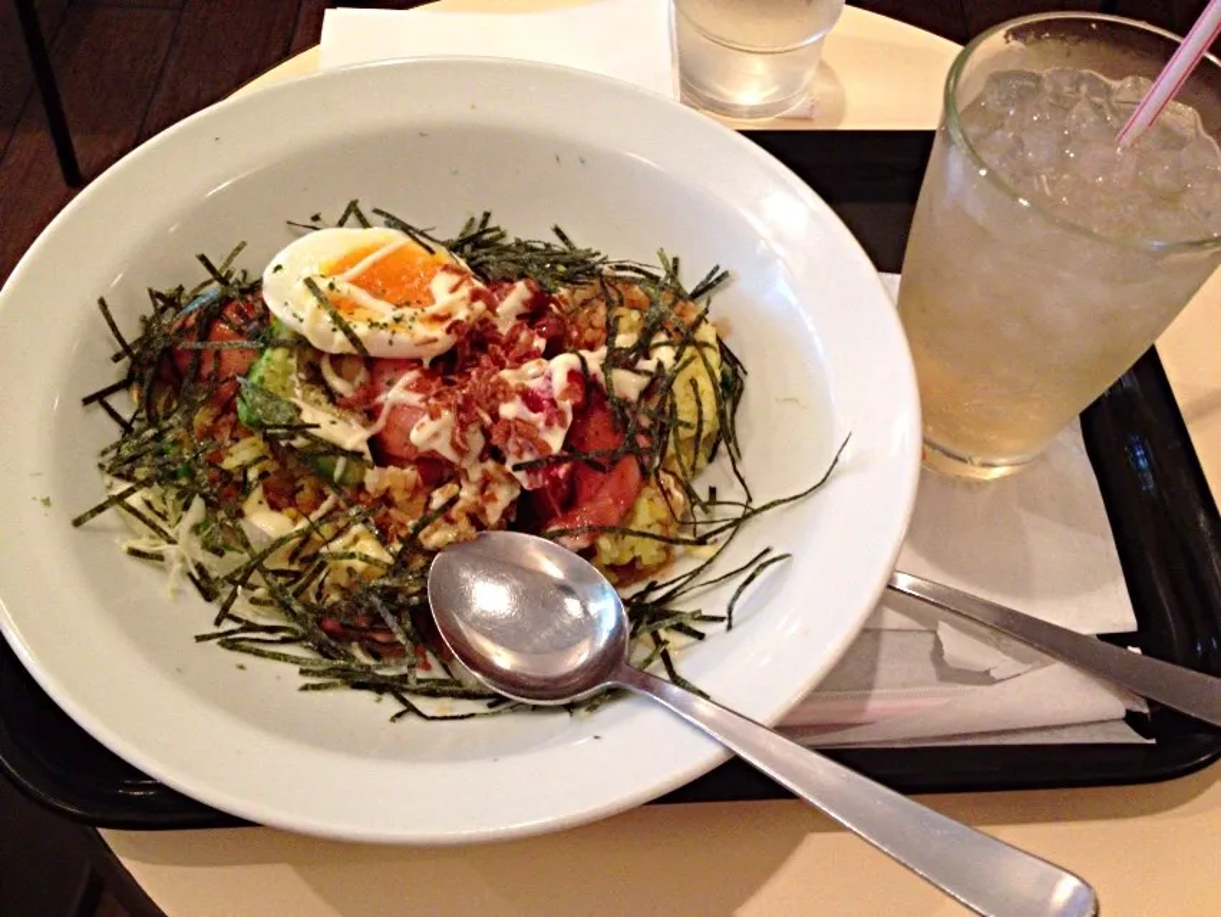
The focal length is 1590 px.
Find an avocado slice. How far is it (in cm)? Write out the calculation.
Location: (294, 401)
Endpoints: (256, 359), (362, 478)
Apparent span = sqrt((362 - 256)^2 + (478 - 359)^2) = 159 px
Real span: about 4.2 cm
Distance from the camera = focal length * real span / apparent span = 1590 * 4.2 / 159 = 42.0 cm
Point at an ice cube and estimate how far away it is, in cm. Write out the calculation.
Location: (1072, 86)
Endpoints: (1040, 83), (1109, 88)
Apparent span = sqrt((1109 - 1040)^2 + (88 - 83)^2) = 69 px
Real span: about 1.9 cm
Distance from the camera = focal length * real span / apparent span = 1590 * 1.9 / 69 = 43.8 cm
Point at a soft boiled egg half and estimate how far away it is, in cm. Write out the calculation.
Location: (372, 292)
Endpoints: (263, 277), (484, 306)
Apparent span = sqrt((484 - 263)^2 + (306 - 277)^2) = 223 px
Real span: about 6.0 cm
Distance from the camera = focal length * real span / apparent span = 1590 * 6.0 / 223 = 42.8 cm
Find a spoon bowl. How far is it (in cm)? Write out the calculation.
Location: (528, 617)
Endpoints: (432, 564), (617, 668)
Apparent span = sqrt((617 - 432)^2 + (668 - 564)^2) = 212 px
Real span: about 5.3 cm
Distance from the camera = focal length * real span / apparent span = 1590 * 5.3 / 212 = 39.8 cm
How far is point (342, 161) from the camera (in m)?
0.46
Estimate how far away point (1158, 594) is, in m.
0.42
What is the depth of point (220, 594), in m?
0.41
